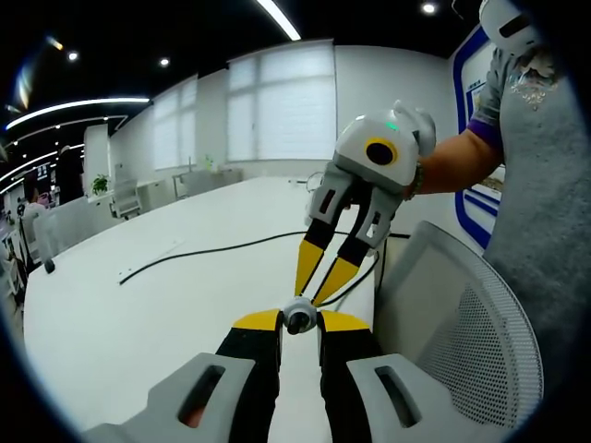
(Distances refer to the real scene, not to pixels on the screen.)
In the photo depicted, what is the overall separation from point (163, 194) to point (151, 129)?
2.064 meters

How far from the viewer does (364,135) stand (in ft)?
0.451

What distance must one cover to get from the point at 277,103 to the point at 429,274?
2.794 meters

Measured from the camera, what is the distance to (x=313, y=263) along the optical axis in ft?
0.542

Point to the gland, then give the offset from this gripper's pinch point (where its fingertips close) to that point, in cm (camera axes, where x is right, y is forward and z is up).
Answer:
(298, 315), offset (-0.4, 0.3, -0.2)

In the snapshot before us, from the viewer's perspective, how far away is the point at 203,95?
267.4 cm

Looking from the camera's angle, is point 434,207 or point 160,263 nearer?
point 160,263

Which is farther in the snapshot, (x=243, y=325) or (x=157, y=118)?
(x=157, y=118)

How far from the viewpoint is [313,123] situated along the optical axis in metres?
2.315

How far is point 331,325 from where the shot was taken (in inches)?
3.61

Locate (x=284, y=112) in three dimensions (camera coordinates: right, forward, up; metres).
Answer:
(-0.193, 2.382, 1.530)

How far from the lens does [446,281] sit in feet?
0.700

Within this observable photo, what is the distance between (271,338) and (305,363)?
0.205 meters

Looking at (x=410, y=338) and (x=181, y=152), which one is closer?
(x=410, y=338)

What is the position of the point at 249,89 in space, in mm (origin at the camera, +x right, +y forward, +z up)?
(-750, 2411, 2050)

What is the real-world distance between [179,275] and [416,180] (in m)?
0.524

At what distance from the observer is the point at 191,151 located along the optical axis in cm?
308.8

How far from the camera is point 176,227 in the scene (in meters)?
0.712
